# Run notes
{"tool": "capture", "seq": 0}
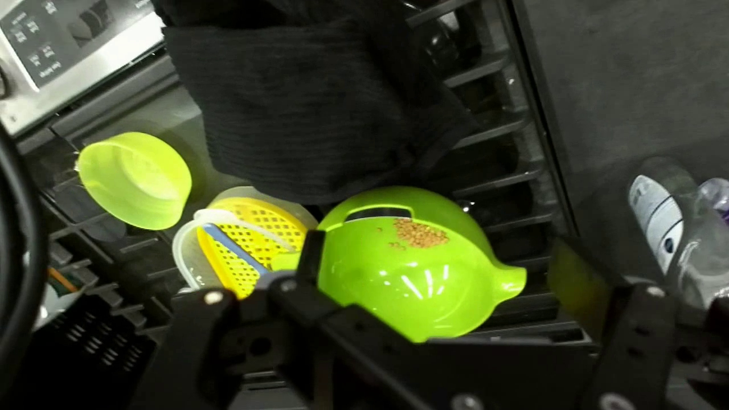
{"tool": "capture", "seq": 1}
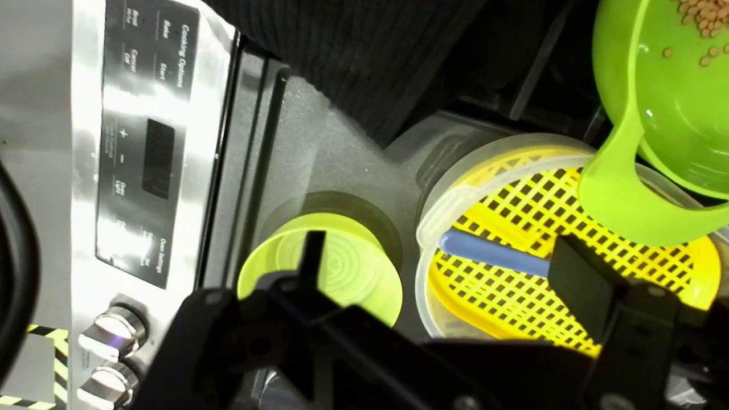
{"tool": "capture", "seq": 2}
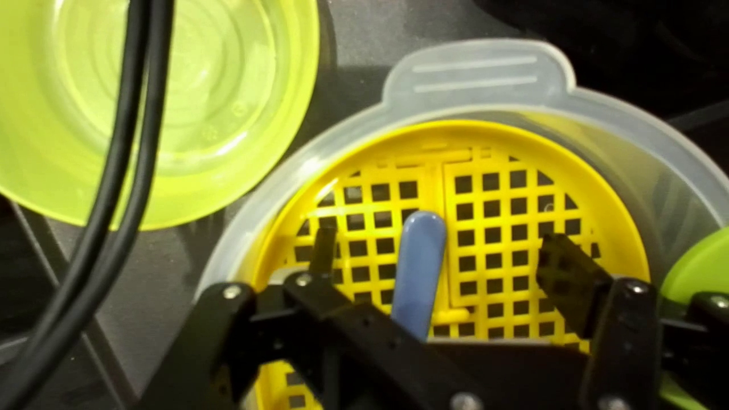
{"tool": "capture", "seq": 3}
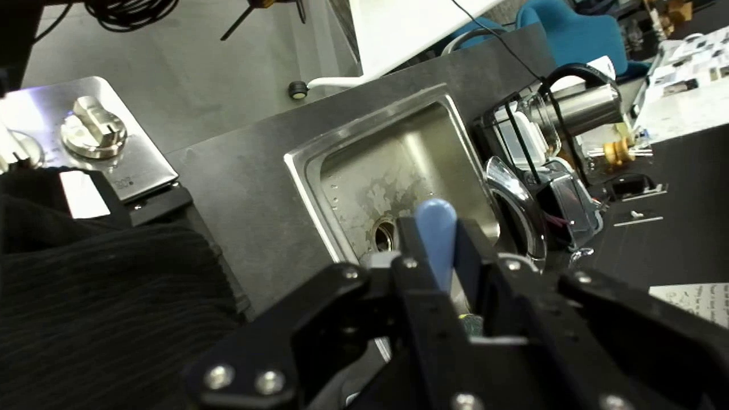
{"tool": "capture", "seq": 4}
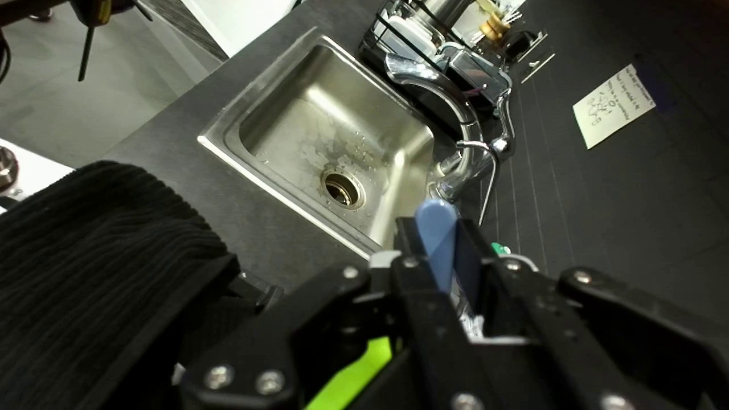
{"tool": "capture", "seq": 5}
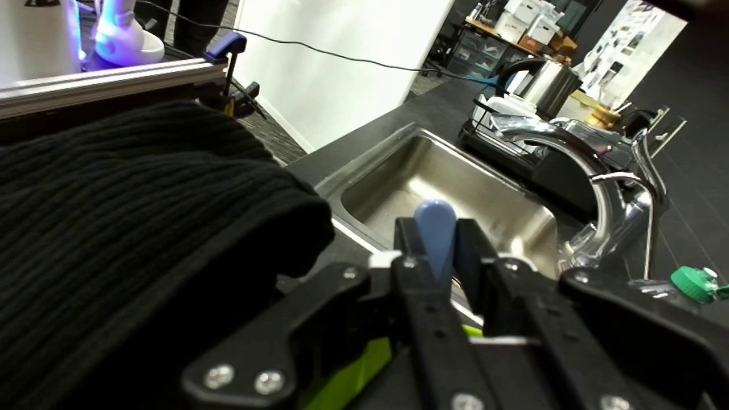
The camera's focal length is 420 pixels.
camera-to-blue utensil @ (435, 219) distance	0.161 m.
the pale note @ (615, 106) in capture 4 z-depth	0.783 m.
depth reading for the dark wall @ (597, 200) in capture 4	0.675 m.
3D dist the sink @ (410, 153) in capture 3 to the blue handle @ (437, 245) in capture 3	0.889 m.
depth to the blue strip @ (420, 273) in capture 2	0.161 m.
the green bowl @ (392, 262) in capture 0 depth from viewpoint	0.495 m.
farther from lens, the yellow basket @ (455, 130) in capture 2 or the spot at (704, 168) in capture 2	The yellow basket @ (455, 130) in capture 2.
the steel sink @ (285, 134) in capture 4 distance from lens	0.906 m.
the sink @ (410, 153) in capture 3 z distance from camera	1.039 m.
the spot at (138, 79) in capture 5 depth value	0.539 m.
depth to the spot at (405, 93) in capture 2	0.110 m.
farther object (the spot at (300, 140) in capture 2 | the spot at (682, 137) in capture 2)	The spot at (300, 140) in capture 2.
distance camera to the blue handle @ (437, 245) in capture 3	0.166 m.
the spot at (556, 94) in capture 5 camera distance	1.232 m.
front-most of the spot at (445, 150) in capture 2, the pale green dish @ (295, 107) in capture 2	The pale green dish @ (295, 107) in capture 2.
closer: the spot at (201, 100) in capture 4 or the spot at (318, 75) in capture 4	The spot at (201, 100) in capture 4.
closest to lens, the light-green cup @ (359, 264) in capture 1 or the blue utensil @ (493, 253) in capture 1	The blue utensil.
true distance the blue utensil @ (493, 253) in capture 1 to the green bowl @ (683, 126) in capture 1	0.151 m.
